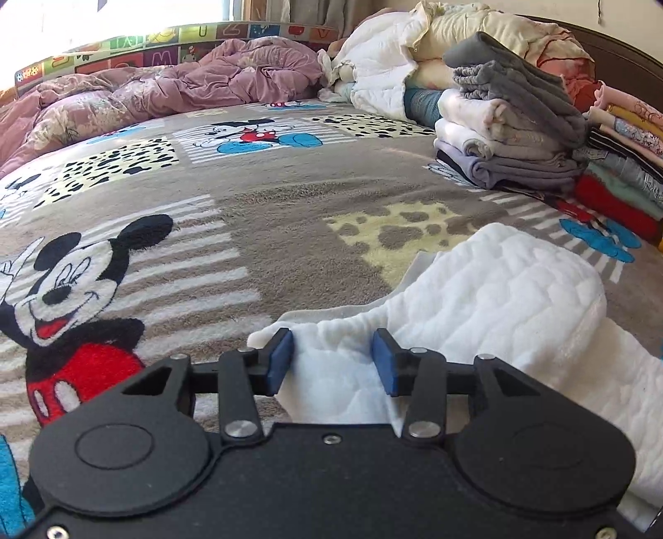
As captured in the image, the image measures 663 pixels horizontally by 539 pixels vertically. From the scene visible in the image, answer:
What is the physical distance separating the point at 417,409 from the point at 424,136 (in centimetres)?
67.1

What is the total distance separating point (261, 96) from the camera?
3.352 ft

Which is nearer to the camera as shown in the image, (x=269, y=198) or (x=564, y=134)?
(x=269, y=198)

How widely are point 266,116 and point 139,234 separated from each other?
0.639m

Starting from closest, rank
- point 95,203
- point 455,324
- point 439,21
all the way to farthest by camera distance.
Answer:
point 455,324, point 95,203, point 439,21

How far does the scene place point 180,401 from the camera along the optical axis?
2.69 inches

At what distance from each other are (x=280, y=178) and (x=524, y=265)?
0.910 feet

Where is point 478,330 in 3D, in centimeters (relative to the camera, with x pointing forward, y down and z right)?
(11.8, 2.7, 6.1)

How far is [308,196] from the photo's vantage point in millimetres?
304

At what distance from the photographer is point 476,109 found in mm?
365

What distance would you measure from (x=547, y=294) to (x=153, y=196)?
0.363 metres

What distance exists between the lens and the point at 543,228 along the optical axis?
0.986ft

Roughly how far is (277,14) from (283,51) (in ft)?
1.247

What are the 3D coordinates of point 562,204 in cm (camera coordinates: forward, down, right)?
(39.6, -10.1, 37.6)

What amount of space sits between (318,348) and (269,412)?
0.117 feet

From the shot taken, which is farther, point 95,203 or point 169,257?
point 95,203

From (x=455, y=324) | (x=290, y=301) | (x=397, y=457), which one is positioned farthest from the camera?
(x=290, y=301)

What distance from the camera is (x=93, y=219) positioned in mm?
258

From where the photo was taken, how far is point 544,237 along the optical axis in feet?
0.918

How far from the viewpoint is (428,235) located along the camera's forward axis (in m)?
0.263

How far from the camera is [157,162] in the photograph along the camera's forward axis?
0.414m

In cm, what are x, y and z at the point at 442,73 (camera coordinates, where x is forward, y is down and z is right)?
(67.9, -52.1, 29.4)
